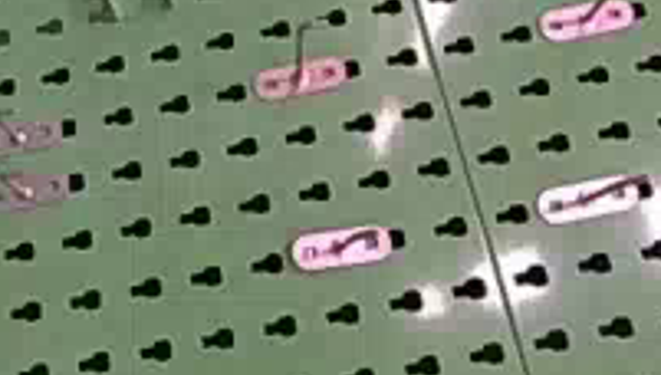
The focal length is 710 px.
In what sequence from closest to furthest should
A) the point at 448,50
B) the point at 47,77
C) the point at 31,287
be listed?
the point at 31,287 → the point at 47,77 → the point at 448,50

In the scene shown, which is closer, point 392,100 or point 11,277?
point 11,277

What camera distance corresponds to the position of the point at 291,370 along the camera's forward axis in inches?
22.55

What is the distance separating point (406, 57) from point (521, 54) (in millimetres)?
97

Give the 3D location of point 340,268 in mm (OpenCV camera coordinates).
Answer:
(6, 65, 594)

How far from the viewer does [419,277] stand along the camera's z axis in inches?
23.58

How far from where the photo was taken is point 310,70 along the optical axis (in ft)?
2.071

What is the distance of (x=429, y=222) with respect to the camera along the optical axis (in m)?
0.610

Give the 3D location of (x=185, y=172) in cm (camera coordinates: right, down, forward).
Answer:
(-12.5, -1.3, 59.9)

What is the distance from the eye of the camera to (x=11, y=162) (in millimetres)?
590

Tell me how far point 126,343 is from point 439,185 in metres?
0.289

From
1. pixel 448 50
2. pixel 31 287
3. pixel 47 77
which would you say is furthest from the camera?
pixel 448 50

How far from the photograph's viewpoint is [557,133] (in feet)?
2.090

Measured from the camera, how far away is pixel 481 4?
66.0cm

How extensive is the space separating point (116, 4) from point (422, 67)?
280 millimetres

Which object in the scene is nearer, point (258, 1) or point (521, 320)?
point (521, 320)

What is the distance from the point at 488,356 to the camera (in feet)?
1.981

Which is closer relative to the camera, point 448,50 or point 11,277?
point 11,277

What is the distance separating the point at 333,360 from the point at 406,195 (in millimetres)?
147

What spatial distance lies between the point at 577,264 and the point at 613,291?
0.033 m

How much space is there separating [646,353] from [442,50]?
28.9cm

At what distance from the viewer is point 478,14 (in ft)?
2.156

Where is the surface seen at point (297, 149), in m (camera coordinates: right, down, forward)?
(-0.030, -0.033, 0.613)
